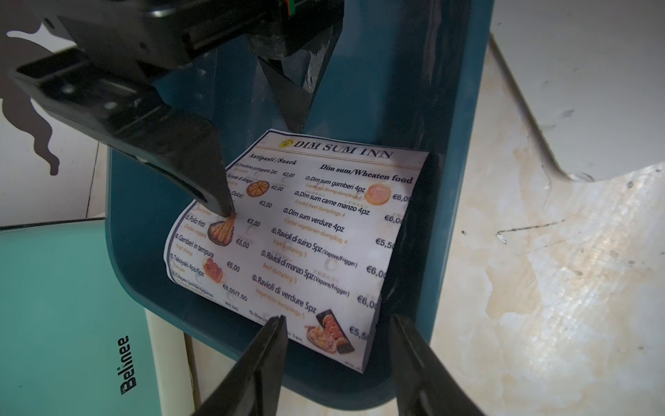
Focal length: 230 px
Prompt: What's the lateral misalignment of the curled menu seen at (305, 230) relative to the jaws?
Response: left 0.6in

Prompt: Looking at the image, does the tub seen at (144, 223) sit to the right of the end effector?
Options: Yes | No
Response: No

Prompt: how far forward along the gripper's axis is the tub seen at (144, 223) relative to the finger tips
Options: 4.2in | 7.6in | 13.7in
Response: 4.2in

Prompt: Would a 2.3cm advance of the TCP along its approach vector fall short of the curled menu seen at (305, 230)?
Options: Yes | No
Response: Yes

